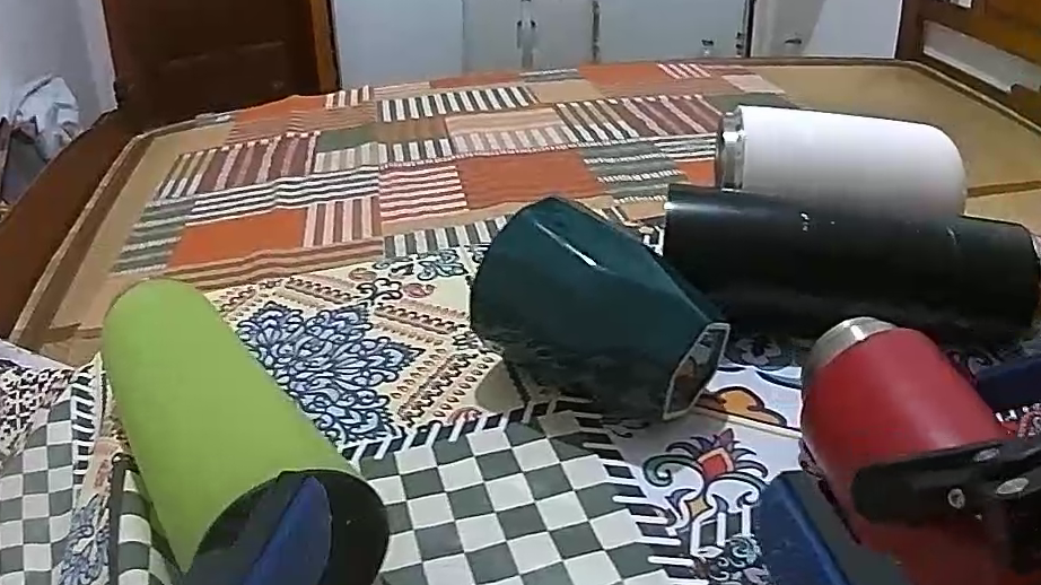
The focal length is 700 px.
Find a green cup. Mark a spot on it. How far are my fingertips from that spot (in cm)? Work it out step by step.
Where the fingertips would meet: at (545, 480), depth: about 13.1 cm
Green cup: at (579, 308), depth: about 25.3 cm
Forward = object depth - fingertip depth = 25.3 - 13.1 = 12.2 cm
Right of the fingertips: about 1.2 cm
Down from the fingertips: about -3.1 cm
Total distance = sqrt(forward^2 + right^2 + down^2) = sqrt(12.2^2 + 1.2^2 + (-3.1)^2) = 12.6 cm
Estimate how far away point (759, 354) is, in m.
0.308
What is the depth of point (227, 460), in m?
0.175
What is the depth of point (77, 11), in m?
2.071
